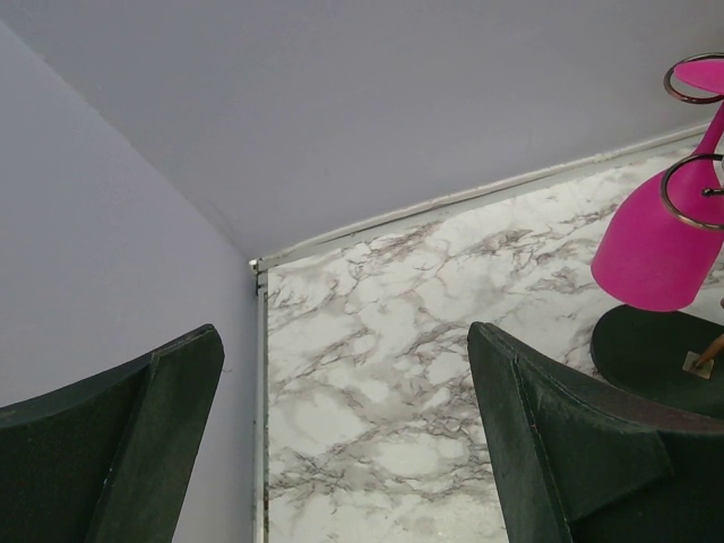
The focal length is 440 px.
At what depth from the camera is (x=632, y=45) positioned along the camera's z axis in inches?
22.08

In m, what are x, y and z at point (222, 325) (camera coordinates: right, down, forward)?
(-0.217, 0.072, 0.667)

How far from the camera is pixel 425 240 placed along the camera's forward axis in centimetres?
71.2

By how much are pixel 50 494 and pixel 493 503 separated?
52.0 cm

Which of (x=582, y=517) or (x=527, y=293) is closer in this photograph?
(x=582, y=517)

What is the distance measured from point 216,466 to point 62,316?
27.1cm

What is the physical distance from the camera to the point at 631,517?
0.064 metres

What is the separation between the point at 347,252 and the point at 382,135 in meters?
0.205

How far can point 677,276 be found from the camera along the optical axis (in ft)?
1.079

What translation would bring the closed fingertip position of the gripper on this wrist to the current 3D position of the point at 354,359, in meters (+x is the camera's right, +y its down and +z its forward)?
(-0.009, 0.099, 0.492)

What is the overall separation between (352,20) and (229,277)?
0.430m

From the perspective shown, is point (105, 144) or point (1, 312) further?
point (105, 144)

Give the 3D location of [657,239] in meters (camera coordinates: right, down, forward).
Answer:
(0.214, -0.028, 0.322)

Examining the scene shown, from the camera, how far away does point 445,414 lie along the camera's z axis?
1.849ft

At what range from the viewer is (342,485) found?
1.824ft

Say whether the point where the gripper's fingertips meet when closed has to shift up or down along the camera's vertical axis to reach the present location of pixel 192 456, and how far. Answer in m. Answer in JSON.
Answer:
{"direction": "down", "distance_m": 0.032}

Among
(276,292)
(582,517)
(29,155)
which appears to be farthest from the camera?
(276,292)

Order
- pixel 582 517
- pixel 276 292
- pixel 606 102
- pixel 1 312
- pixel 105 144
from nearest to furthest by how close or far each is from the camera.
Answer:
pixel 582 517 → pixel 1 312 → pixel 105 144 → pixel 606 102 → pixel 276 292

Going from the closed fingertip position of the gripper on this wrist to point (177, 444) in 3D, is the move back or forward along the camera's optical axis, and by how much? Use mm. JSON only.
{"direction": "back", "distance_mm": 37}

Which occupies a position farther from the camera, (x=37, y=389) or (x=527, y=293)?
(x=527, y=293)

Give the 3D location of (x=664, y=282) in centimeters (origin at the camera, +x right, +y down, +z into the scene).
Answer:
(22.7, 0.4, 33.3)

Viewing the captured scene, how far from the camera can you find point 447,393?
0.576 meters

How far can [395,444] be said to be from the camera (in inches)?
22.14

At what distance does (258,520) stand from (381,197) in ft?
1.656

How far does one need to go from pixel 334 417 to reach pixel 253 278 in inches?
12.69

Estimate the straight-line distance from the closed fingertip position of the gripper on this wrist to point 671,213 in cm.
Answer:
28.5

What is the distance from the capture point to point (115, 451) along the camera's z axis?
8.5 centimetres
